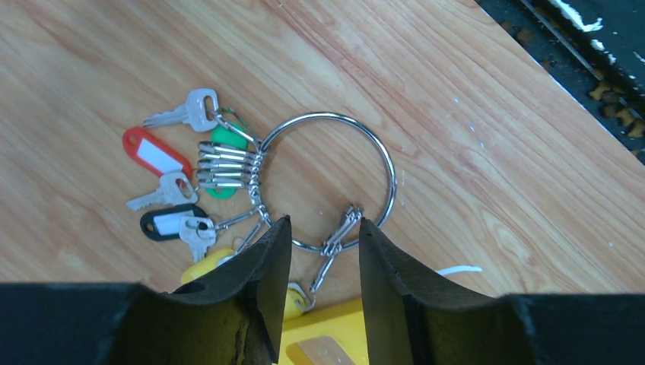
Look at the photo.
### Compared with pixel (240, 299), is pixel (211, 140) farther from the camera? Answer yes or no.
Yes.

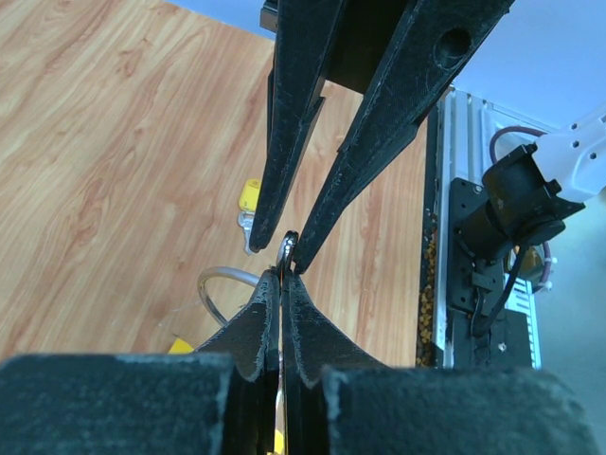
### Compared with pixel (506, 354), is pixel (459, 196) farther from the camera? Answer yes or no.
Yes.

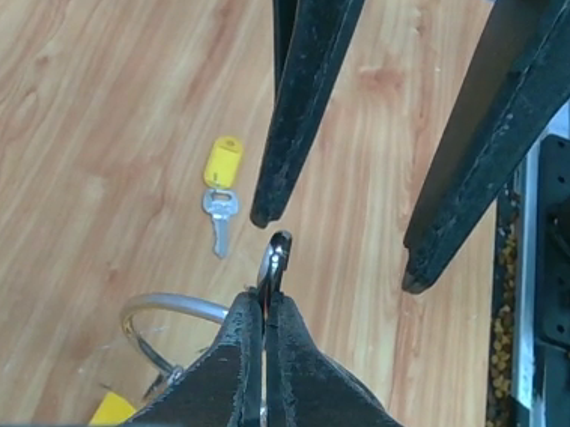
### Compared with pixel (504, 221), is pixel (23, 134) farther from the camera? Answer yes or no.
No.

